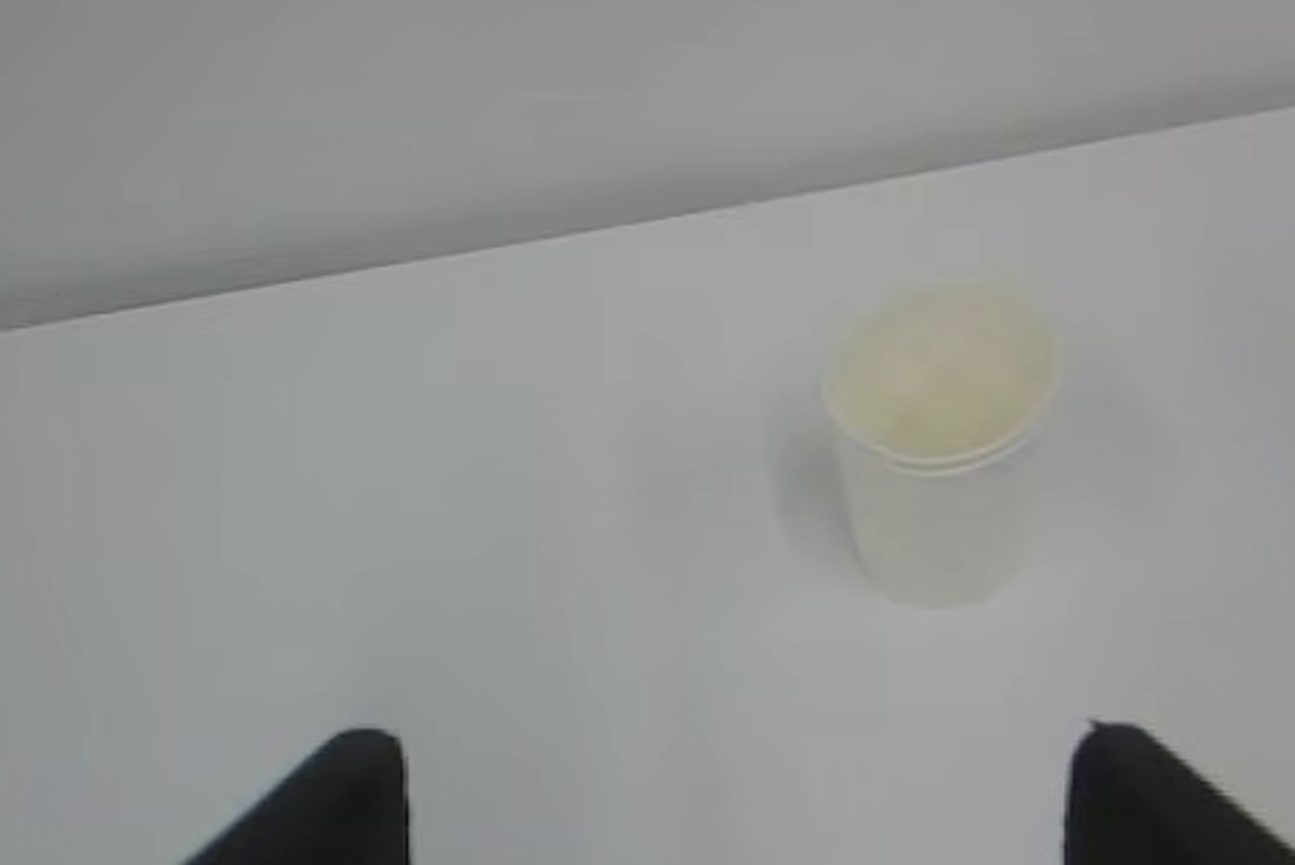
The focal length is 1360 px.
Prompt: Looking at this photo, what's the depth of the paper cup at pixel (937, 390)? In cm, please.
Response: 40.5

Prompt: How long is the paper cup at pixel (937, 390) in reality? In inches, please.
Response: 3.9

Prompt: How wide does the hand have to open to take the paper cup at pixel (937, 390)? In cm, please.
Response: 5.3

